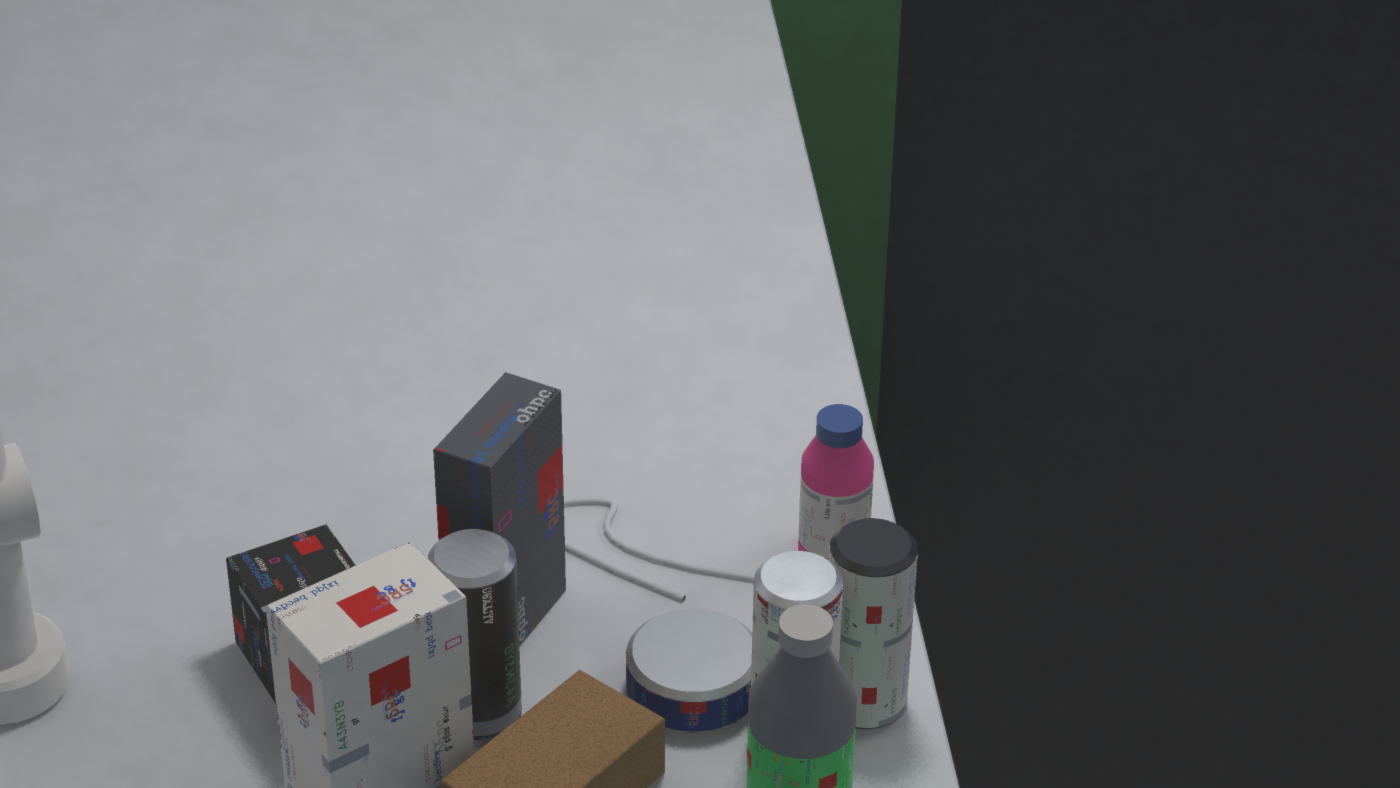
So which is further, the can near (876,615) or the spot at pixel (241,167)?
spot at pixel (241,167)

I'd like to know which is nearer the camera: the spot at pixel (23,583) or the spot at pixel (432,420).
spot at pixel (23,583)

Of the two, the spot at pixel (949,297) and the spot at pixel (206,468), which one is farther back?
spot at pixel (949,297)

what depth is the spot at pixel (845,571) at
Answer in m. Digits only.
1.78

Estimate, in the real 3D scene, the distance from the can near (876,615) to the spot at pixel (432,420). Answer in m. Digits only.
0.44

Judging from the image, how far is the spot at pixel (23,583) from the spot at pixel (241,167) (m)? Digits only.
0.61

